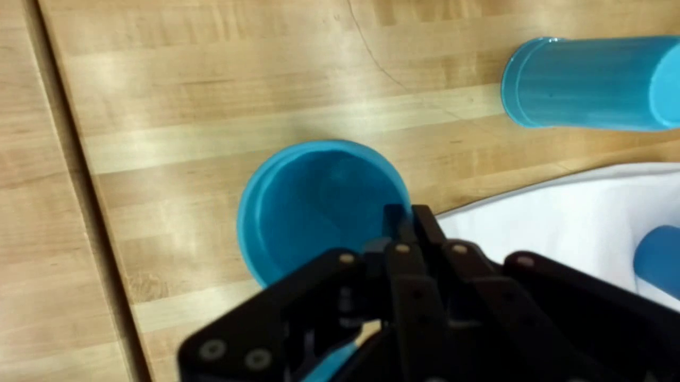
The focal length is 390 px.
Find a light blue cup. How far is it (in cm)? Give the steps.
Location: (601, 84)
Opposite edges: (590, 40), (590, 127)
Apparent size = 127 - 40 = 87 px
Actual size ~ 5.9 cm
Depth = focal length * actual size / apparent size = 390 * 5.9 / 87 = 26.4 cm
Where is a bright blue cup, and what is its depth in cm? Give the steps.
Location: (657, 252)
Opposite edges: (656, 228), (656, 287)
Apparent size = 287 - 228 = 59 px
Actual size ~ 6.0 cm
Depth = focal length * actual size / apparent size = 390 * 6.0 / 59 = 39.7 cm
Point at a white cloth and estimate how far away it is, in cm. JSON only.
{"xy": [579, 218], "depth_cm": 37.7}
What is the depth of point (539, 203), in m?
0.36
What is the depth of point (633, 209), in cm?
39.1
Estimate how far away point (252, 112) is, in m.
0.29
